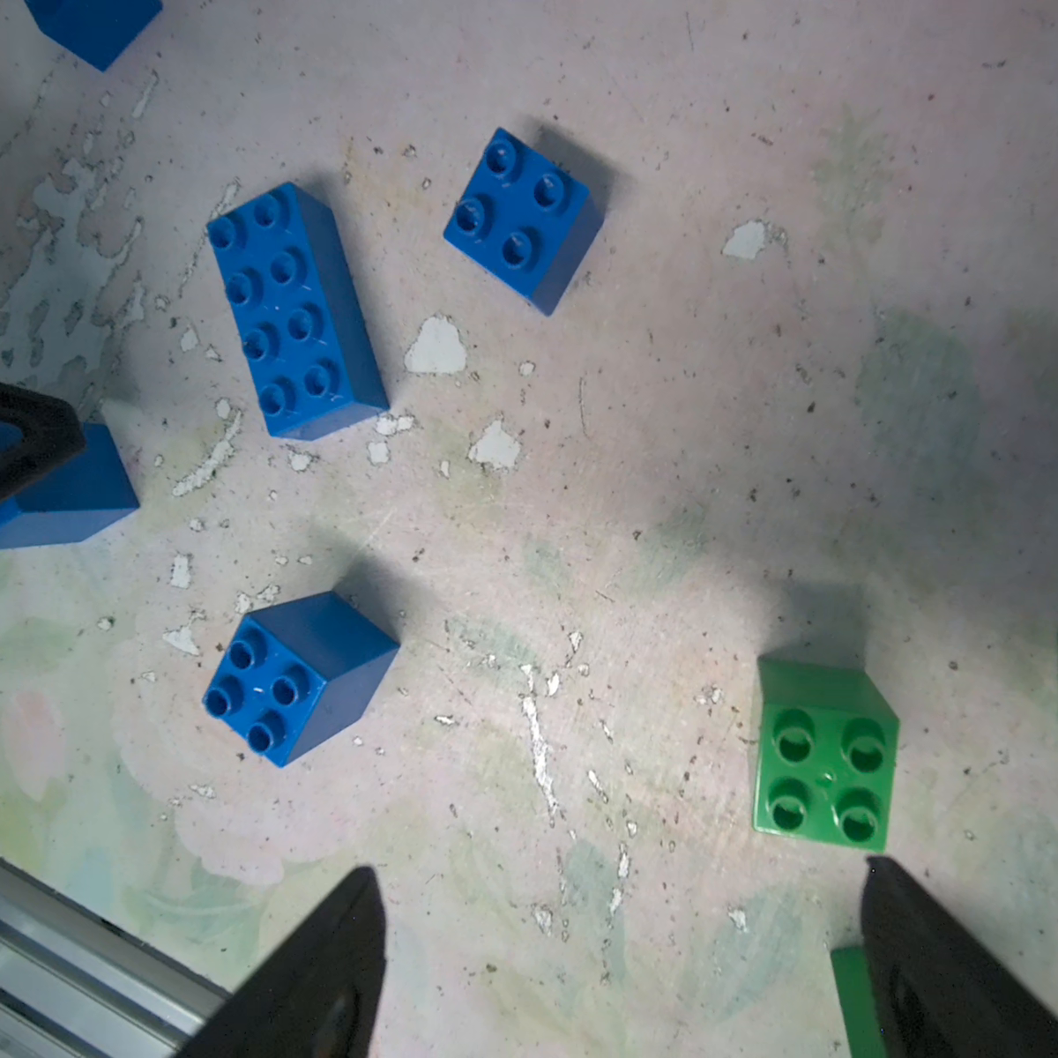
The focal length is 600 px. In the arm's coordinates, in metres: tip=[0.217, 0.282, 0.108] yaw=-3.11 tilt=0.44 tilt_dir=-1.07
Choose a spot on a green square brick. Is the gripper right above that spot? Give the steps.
Green square brick: pixel (853, 997)
Spot straight below the gripper: (674, 694)
Error right in the image ~ 0.054 m
Error up in the image ~ -0.077 m
Image right, in the arm's axes = (cos(yaw), sin(yaw)) = (cos(-3.11), sin(-3.11)) = (-1.000, -0.032)
Image up, in the arm's axes = (-sin(yaw), cos(yaw)) = (0.032, -1.000)
Move = error right * image right + error up * image up = 0.054 * (-1.000, -0.032) + (-0.077) * (0.032, -1.000) = (-0.056, 0.075) m
New position = tip + move = (0.217, 0.282) + (-0.056, 0.075) = (0.161, 0.357) m
Distance to move = sqrt((-0.056)**2 + 0.075**2) = 0.094 m
Lined up (within 0.02 m)? 0.094 >= 0.02, so no
